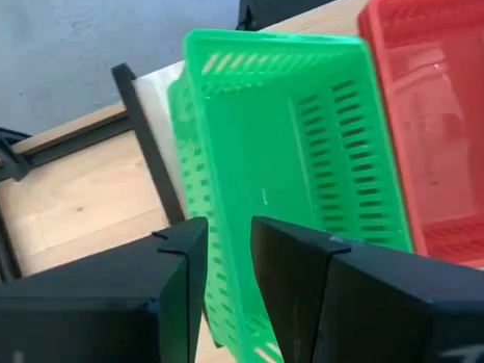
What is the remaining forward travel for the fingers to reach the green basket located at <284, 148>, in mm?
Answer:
131
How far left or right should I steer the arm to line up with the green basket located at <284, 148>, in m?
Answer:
right 0.051
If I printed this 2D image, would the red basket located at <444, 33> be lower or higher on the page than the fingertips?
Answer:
higher
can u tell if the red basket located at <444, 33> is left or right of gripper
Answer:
right
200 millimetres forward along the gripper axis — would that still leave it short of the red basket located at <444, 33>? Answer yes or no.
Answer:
no
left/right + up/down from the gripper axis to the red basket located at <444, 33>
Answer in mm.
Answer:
right 168, up 72
